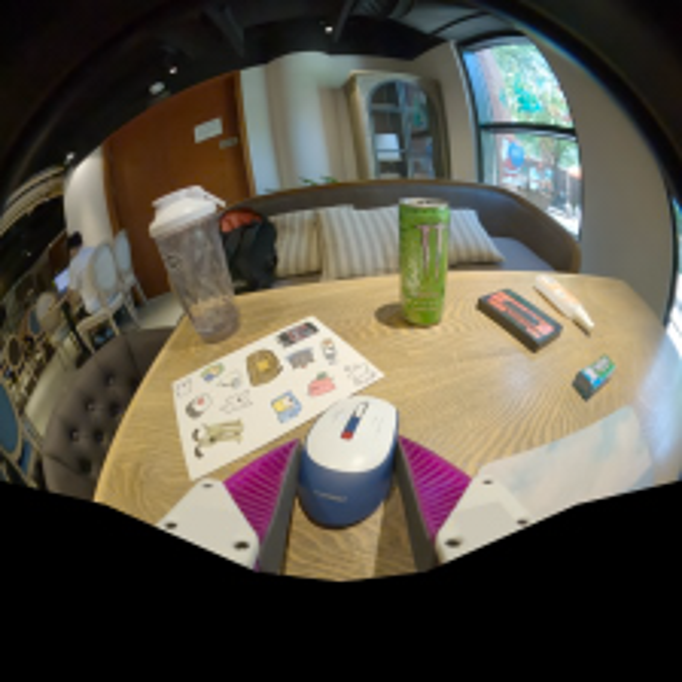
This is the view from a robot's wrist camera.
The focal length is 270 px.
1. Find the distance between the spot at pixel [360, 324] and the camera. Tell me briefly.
13.6 inches.
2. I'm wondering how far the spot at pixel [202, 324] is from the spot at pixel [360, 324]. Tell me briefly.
Close to 8.6 inches.
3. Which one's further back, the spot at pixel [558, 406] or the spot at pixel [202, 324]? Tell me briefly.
My answer is the spot at pixel [202, 324].
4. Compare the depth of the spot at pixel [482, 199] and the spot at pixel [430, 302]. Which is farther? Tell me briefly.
Farther: the spot at pixel [482, 199]
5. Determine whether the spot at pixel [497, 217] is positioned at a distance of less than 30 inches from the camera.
No.
